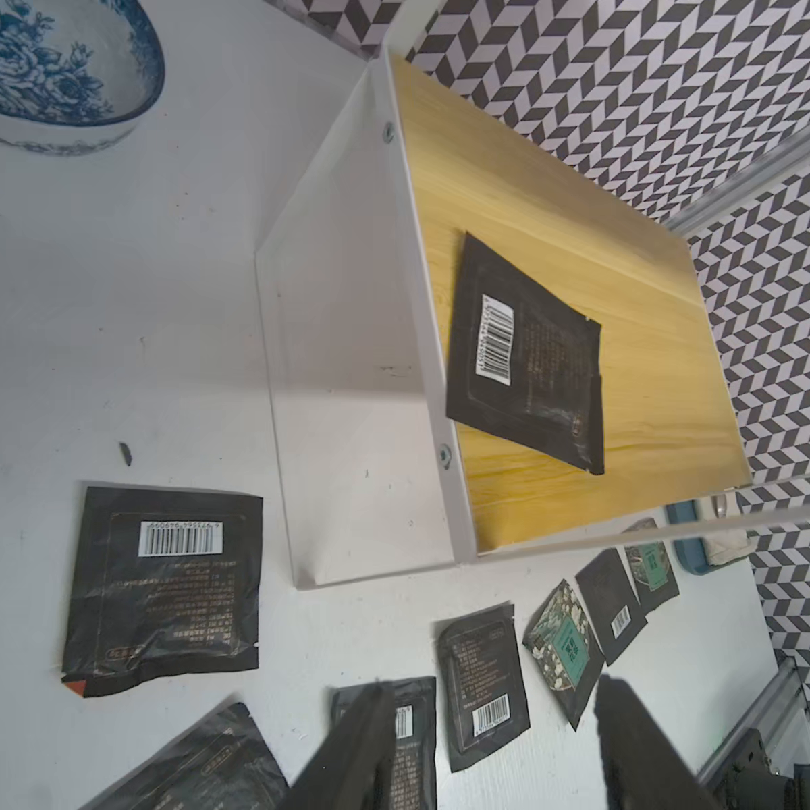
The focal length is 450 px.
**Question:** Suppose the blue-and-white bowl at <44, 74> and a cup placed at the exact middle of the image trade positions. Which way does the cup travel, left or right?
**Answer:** left

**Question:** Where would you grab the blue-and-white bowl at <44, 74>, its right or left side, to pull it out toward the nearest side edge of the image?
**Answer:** left

